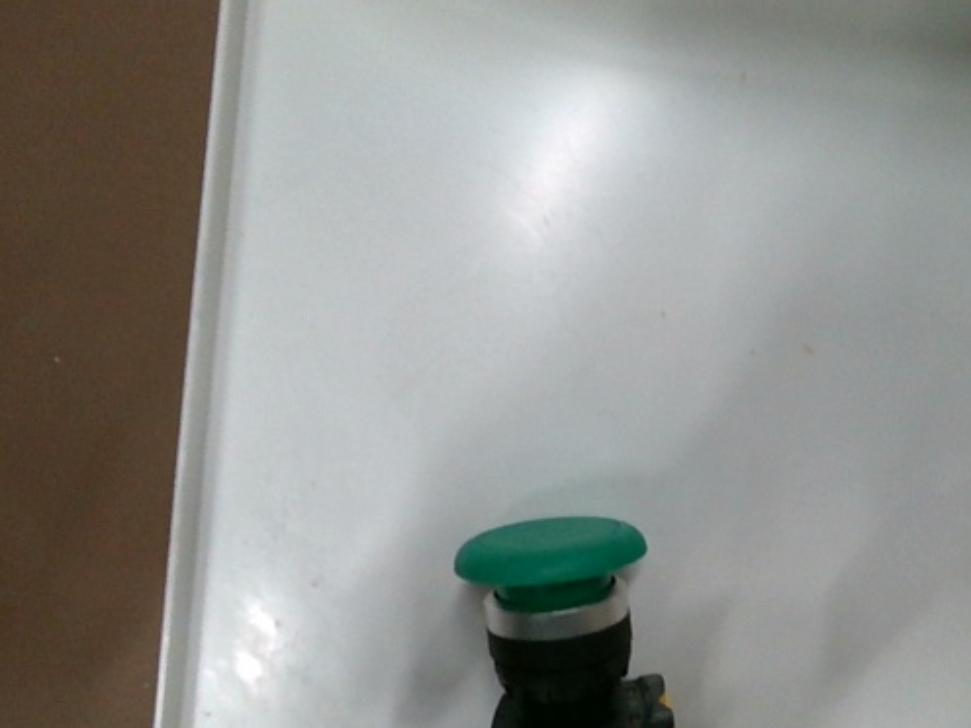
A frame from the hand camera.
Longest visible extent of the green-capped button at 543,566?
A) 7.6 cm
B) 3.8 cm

B

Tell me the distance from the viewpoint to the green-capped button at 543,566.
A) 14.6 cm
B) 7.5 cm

A

